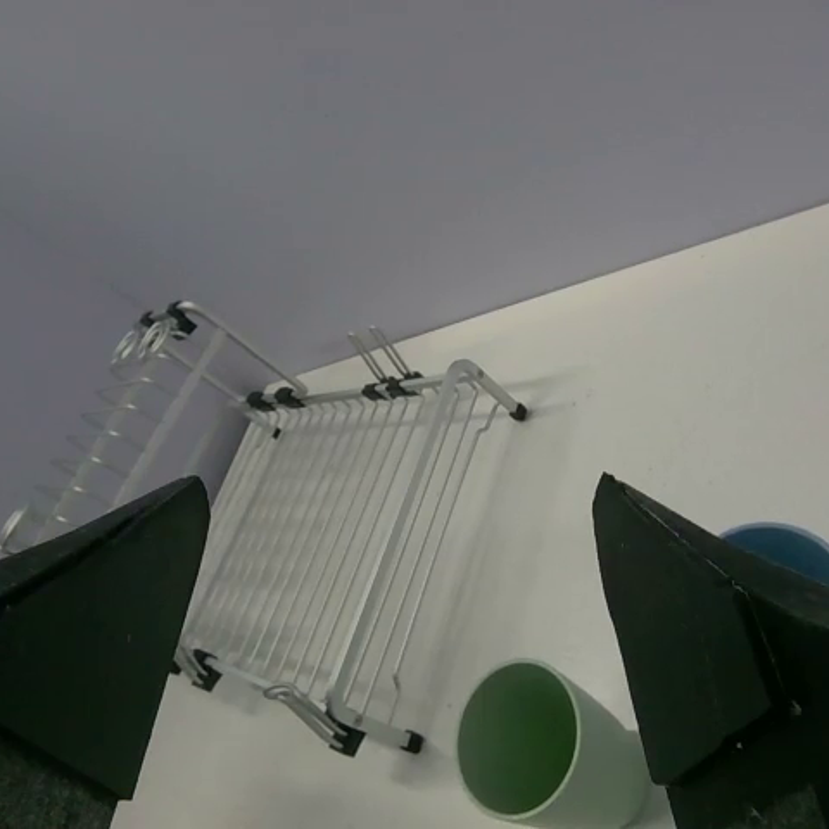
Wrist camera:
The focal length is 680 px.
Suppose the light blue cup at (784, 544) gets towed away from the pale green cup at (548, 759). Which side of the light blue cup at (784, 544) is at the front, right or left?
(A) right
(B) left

A

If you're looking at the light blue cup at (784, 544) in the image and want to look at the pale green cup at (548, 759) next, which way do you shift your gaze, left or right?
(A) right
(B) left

B

